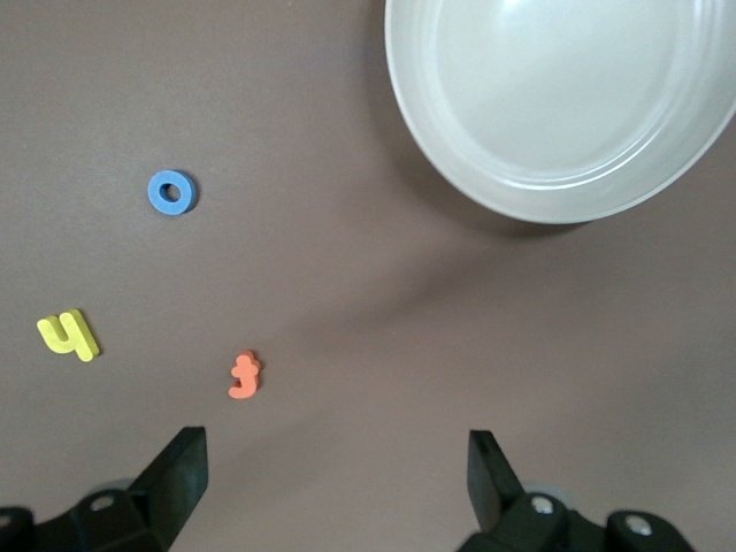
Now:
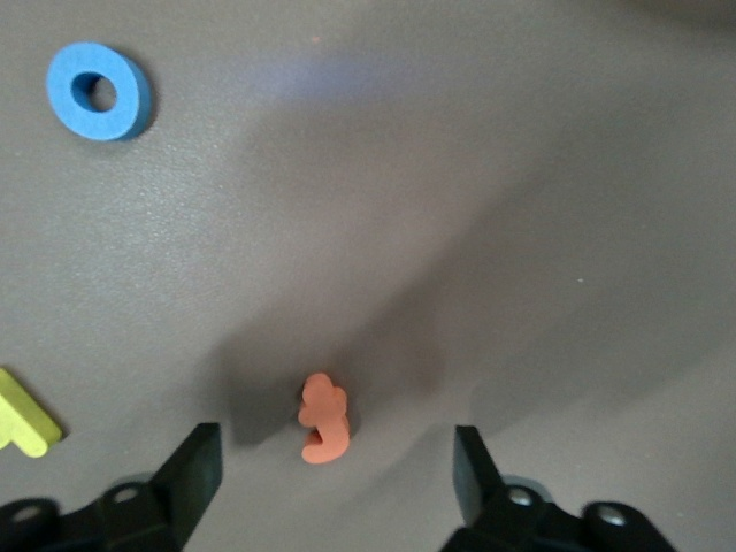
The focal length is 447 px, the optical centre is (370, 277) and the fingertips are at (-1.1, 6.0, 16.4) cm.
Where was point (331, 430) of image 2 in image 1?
[247, 381]
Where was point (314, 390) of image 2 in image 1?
[243, 359]
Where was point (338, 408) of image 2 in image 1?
[254, 370]
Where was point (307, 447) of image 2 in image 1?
[232, 388]
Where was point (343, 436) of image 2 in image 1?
[253, 385]
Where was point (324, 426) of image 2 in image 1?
[244, 378]
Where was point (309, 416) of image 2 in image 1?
[237, 372]
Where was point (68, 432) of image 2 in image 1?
[103, 352]
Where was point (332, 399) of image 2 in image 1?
[251, 365]
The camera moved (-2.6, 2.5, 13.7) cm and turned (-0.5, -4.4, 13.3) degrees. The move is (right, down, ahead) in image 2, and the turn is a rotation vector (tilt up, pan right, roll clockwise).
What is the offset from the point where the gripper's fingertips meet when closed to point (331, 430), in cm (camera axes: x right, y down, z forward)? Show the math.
In image 1: (247, 381)
Lens distortion: small
With the camera's turn undone = (247, 381) rotated by (0.5, 4.4, -13.3) degrees = (309, 396)
Parallax in y = 396 - 430 = -34 px
Pixels from centre = 396 - 277 = 119 px
Depth = (focal length * move down - pixels from centre * move ahead) / parallax = (447 * 2.5 - 119 * 13.7) / (-34) = (1117.5 - 1630.3) / (-34) = -512.8 / (-34) = 15.1 cm
Right of the camera = (x - centre x) * depth / focal length = (331 - 370) * 15.1 / 447 = -1.3 cm
Down from the camera = (y - centre y) * depth / focal length = (430 - 277) * 15.1 / 447 = 5.2 cm
From the fingertips = (right, down, depth) - fingertips = (-1.3, 5.2, 15.1) - (-1.1, 6.0, 16.4) = (-0.2, -0.8, -1.3) cm
Would closing now pinch that exact spot? yes
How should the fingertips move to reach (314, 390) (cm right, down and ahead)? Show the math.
In image 1: (243, 359)
Lens distortion: small
With the camera's turn undone = (243, 359) rotated by (0.5, 4.4, -13.3) degrees = (300, 376)
Parallax in x = 300 - 314 = -14 px
Pixels from centre = 300 - 370 = -70 px
Depth = (focal length * move right - pixels from centre * move ahead) / parallax = (447 * (-2.6) - (-70) * 13.7) / (-14) = (-1162.2 - (-959)) / (-14) = -203.2 / (-14) = 14.5 cm
Right of the camera = (x - centre x) * depth / focal length = (314 - 370) * 14.5 / 447 = -1.8 cm
Down from the camera = (y - centre y) * depth / focal length = (390 - 277) * 14.5 / 447 = 3.7 cm
From the fingertips = (right, down, depth) - fingertips = (-1.8, 3.7, 14.5) - (-1.1, 6.0, 16.4) = (-0.7, -2.3, -1.9) cm
Would closing now pinch that exact spot? no
